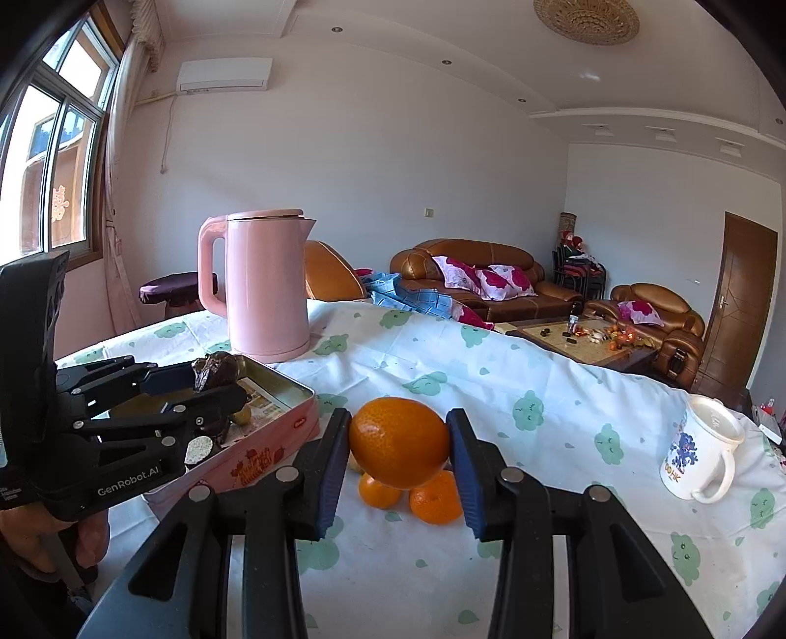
If you stood opposite the camera facing the lens, which side is the pink kettle on, left or right?
Right

If the pink kettle were pushed directly away from the orange @ x=399, y=440, would it move to the left or right in the image?
Left

A robot ignoring depth compares the image sizes of the orange @ x=399, y=440 and the pink kettle. Would it overestimate or underestimate the true size of the orange @ x=399, y=440 relative to the pink kettle?
Overestimate

